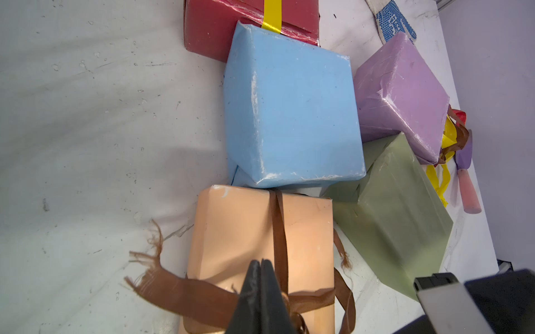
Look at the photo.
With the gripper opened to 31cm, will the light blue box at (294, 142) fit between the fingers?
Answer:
Yes.
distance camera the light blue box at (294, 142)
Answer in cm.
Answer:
Looks like 16.6cm.
